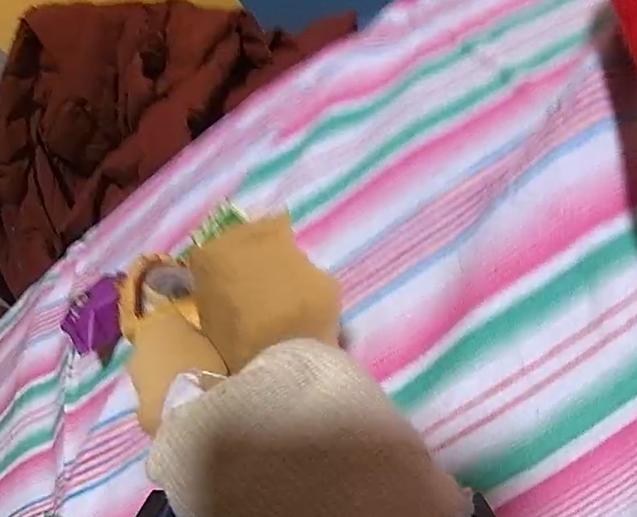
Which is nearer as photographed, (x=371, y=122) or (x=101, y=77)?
(x=371, y=122)

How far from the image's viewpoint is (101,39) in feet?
2.177

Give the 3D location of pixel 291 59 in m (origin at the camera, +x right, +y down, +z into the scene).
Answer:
(-0.035, -0.280, 0.651)

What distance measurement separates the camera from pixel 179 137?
54.0cm

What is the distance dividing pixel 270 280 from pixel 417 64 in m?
0.210

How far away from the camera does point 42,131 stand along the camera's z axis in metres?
0.784

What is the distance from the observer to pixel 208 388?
0.333 ft

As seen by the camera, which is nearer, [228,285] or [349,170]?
[228,285]

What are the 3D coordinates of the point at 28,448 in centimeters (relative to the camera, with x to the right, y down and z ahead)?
(-22.6, 13.5, 31.5)

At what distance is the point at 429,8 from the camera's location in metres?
0.343

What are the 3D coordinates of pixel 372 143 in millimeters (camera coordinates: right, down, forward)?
(31, -68, 283)

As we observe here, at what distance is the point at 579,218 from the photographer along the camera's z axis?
0.616 ft

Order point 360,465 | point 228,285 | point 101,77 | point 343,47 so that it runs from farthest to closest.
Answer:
point 101,77 > point 343,47 > point 228,285 > point 360,465

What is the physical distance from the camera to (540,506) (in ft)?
0.448

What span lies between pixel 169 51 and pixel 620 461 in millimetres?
712

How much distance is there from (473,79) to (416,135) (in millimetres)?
54

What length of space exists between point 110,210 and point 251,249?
62.1cm

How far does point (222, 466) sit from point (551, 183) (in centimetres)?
18.1

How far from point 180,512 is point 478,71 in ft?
0.916

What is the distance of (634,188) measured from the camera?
0.597 feet

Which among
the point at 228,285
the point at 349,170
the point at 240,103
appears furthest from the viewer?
the point at 240,103

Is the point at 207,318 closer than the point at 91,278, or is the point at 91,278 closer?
the point at 207,318

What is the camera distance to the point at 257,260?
175 mm
